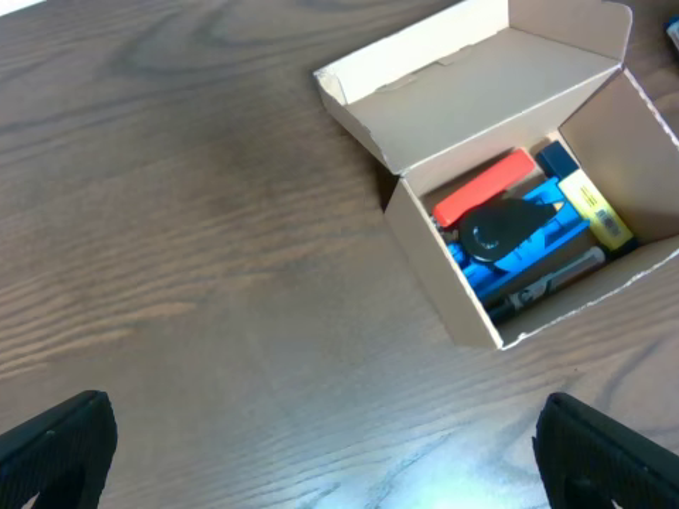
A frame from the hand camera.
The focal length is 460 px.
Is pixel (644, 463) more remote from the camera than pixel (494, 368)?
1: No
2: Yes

1

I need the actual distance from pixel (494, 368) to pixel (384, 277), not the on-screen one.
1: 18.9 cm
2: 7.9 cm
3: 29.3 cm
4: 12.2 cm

4

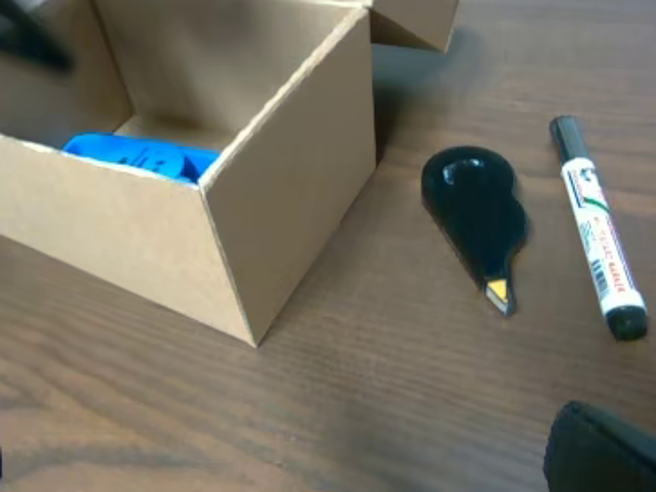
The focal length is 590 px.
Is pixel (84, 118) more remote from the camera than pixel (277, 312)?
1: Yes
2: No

1

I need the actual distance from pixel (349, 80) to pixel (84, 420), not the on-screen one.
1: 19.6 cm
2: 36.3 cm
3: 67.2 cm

1

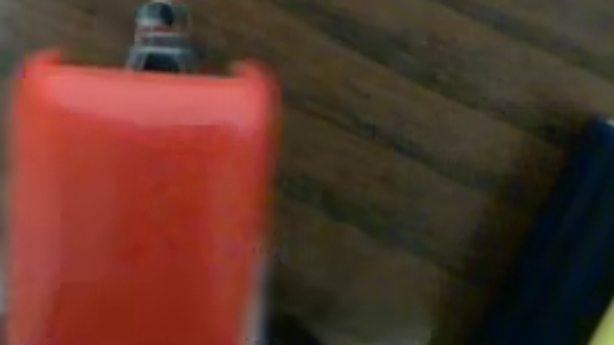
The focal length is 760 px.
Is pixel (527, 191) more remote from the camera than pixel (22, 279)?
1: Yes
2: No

1

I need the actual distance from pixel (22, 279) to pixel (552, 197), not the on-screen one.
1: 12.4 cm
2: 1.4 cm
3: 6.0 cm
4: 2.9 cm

3

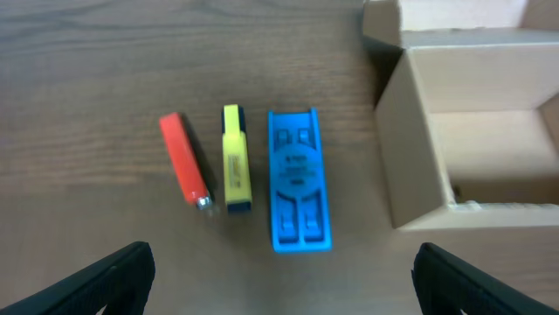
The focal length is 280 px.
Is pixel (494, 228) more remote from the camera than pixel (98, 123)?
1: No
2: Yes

1

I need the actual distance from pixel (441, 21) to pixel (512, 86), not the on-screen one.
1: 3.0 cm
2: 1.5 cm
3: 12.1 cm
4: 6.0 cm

3

